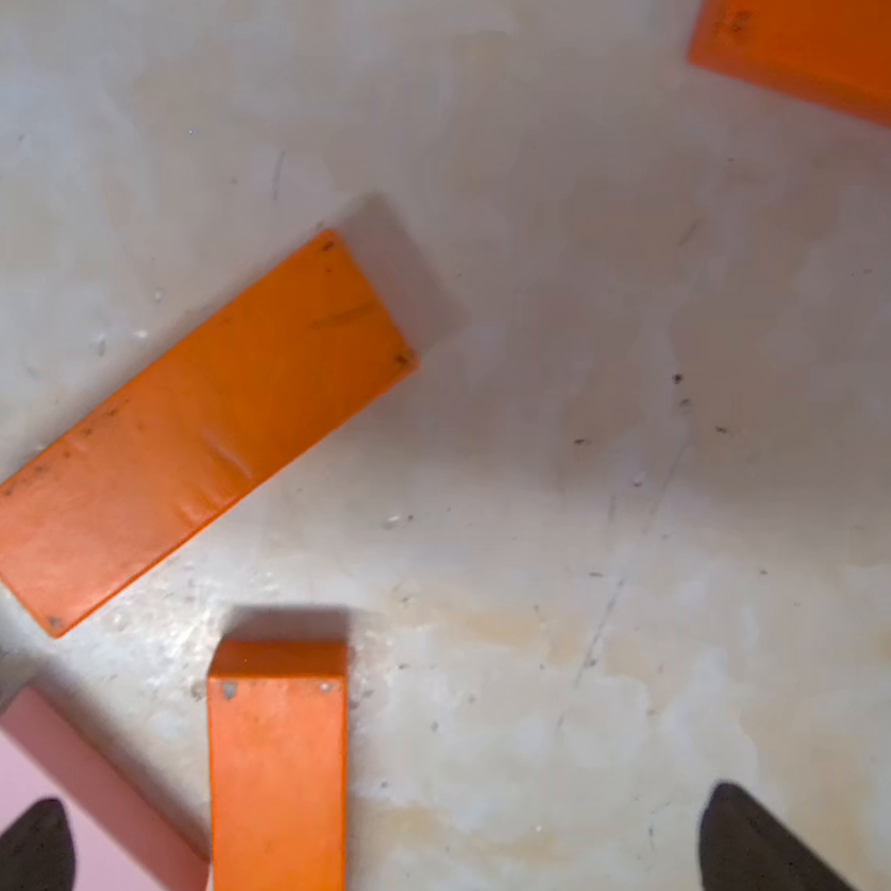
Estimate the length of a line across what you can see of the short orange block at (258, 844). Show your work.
True size ~ 2.8 cm
Edges: (213, 844), (344, 844)
Size in pixels = 344 - 213 = 131 px
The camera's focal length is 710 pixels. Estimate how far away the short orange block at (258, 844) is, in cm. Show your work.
Depth = focal length * true size / size in pixels = 710 * 2.8 / 131 = 15.2 cm
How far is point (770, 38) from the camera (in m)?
0.124
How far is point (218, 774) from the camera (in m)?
0.149
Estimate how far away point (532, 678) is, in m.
0.163
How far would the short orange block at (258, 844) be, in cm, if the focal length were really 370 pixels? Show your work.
Depth = focal length * true size / size in pixels = 370 * 2.8 / 131 = 7.9 cm
